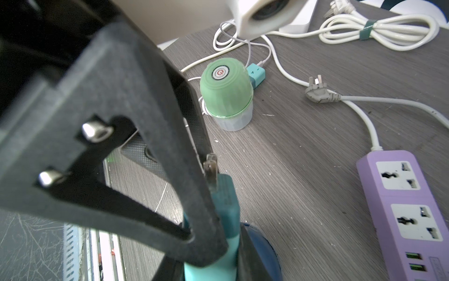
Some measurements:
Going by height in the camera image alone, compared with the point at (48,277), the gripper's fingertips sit higher.
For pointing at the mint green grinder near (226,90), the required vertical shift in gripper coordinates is up.
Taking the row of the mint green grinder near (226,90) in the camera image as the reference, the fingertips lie below it.
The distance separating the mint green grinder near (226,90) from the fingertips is 183 mm.
